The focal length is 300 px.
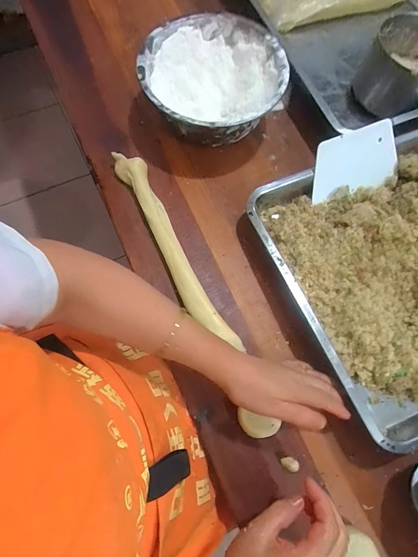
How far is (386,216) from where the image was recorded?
1.527 ft

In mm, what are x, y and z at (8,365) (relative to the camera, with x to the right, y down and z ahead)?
(-118, 51, 167)

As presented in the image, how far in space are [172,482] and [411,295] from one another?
0.39 meters

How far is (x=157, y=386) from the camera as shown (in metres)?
0.38

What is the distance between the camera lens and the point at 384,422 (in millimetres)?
382

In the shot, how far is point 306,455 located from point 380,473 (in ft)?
0.31

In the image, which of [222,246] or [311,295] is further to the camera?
[222,246]

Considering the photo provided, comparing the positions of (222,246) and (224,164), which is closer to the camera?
(222,246)

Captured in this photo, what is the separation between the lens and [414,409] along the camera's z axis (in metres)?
0.40

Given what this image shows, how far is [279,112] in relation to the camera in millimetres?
599

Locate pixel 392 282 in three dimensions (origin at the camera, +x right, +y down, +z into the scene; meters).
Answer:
(0.253, 0.009, 0.441)

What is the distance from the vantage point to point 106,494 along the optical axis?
0.18 metres

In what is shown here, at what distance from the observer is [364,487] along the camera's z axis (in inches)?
14.44

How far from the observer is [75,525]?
0.475 feet

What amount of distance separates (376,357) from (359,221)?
0.641ft

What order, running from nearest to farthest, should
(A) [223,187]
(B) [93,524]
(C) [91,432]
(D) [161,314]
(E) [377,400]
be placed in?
(B) [93,524], (C) [91,432], (D) [161,314], (E) [377,400], (A) [223,187]

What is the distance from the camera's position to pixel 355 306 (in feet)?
1.40

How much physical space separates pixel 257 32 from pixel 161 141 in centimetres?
22.7

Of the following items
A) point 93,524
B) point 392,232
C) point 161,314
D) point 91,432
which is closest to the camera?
point 93,524

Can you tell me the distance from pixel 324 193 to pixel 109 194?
33.9 centimetres

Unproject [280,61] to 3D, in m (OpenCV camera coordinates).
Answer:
(0.108, -0.329, 0.528)

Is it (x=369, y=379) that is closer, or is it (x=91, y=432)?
(x=91, y=432)

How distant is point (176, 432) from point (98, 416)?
16.3cm
